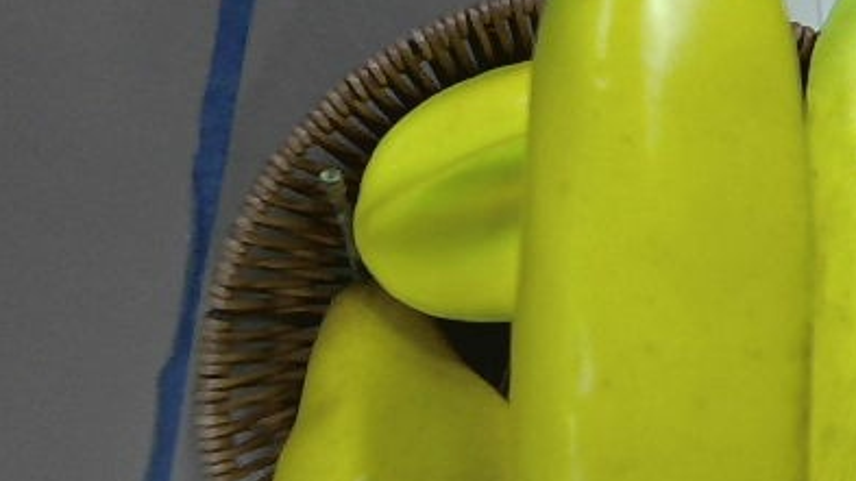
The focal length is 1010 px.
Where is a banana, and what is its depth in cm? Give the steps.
Pixel: (658, 334)
Edge pixels: (520, 264), (807, 277)
Apparent size = √((807 − 520)² + (277 − 264)²) = 287 px
True size ≈ 3.5 cm
Distance = focal length × true size / apparent size = 1010 × 3.5 / 287 = 12.3 cm
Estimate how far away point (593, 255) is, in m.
0.12
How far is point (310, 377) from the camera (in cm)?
28.0
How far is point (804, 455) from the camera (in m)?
0.13
